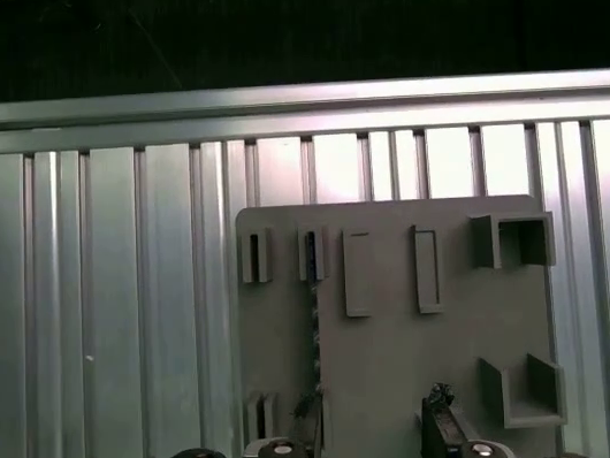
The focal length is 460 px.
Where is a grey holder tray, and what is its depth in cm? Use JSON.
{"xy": [432, 285], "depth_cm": 30.0}
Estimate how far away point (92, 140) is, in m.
0.32
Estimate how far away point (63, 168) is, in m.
0.32
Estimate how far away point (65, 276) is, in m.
0.31
